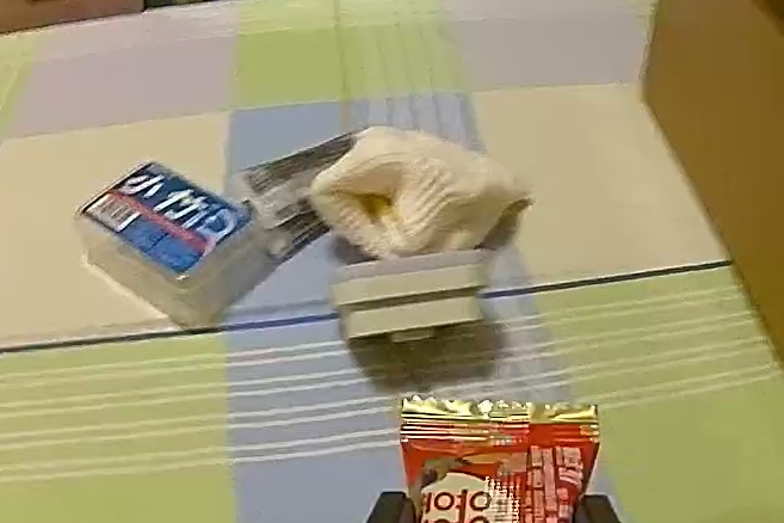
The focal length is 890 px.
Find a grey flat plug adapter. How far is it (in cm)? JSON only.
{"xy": [412, 296], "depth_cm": 35.3}
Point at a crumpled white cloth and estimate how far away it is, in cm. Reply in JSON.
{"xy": [421, 192], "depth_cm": 39.6}
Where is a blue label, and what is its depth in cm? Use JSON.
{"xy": [171, 246], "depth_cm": 38.0}
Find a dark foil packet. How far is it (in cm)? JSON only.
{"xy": [284, 186], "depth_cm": 42.7}
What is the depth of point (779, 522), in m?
0.341
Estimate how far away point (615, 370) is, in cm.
39.6
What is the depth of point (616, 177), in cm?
49.7
